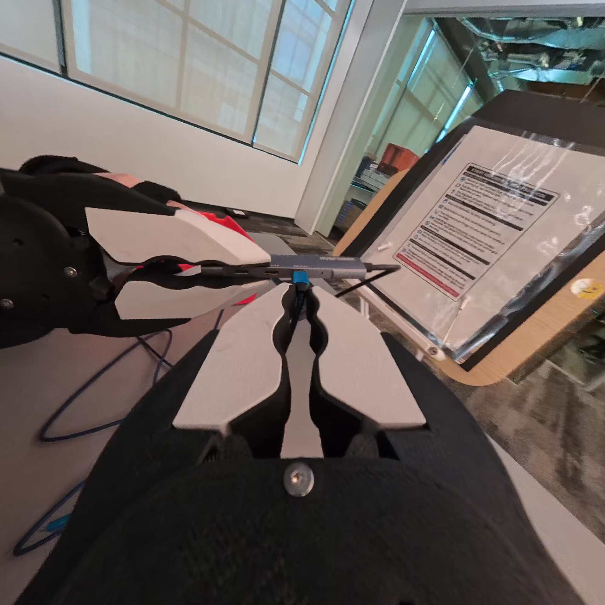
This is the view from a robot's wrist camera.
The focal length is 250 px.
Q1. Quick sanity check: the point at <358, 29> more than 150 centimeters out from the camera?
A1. Yes

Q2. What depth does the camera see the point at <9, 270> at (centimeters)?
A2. Roughly 13.0 centimeters

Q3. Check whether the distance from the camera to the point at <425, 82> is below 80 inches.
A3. No

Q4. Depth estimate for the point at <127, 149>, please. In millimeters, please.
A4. Roughly 2218 millimeters

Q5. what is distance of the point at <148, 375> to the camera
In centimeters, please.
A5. Roughly 32.7 centimeters

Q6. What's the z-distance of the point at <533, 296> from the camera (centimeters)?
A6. Roughly 32.4 centimeters

